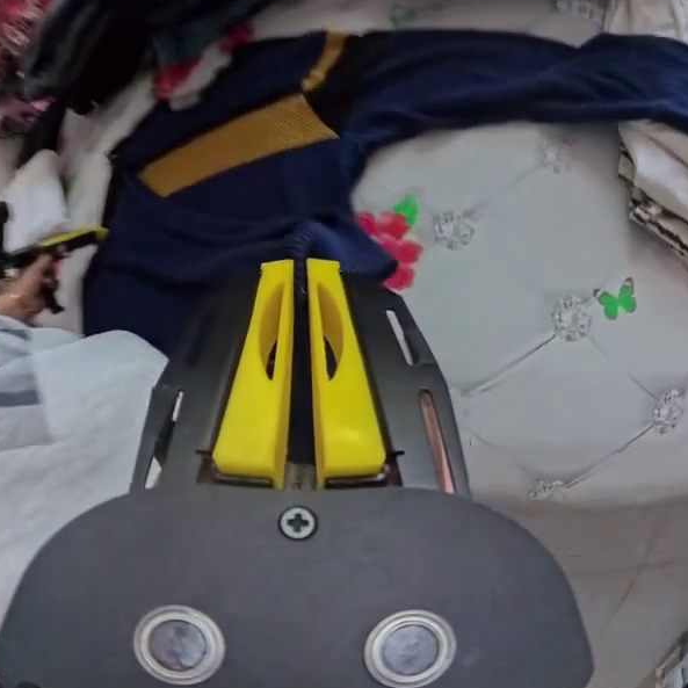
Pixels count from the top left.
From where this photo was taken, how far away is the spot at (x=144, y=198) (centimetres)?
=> 42.1 cm.
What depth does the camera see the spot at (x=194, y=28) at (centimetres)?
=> 36.8 cm.
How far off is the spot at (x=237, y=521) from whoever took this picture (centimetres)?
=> 5.0 cm.
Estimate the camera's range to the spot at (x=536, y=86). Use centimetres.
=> 21.3 cm.
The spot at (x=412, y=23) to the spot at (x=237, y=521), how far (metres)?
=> 0.487 m.
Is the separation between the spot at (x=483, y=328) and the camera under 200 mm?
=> No.
